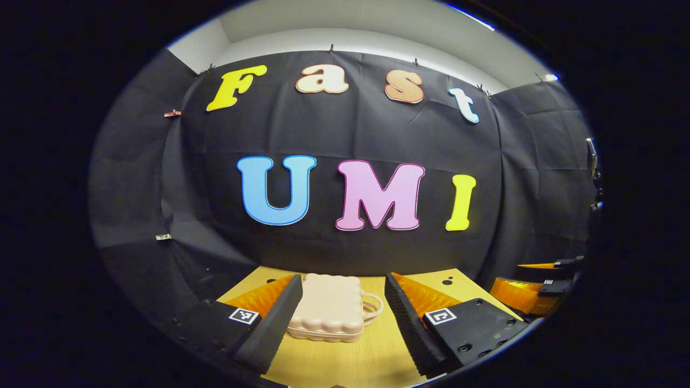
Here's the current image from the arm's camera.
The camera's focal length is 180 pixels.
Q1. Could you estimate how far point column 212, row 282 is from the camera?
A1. Roughly 634 millimeters.

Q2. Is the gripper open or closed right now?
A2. The gripper is open, with a wide gap between its two fingers.

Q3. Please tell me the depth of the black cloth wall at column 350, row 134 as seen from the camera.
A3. Roughly 651 millimeters.

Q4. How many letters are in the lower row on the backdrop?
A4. Three letters

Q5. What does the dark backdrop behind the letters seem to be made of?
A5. Black cloth

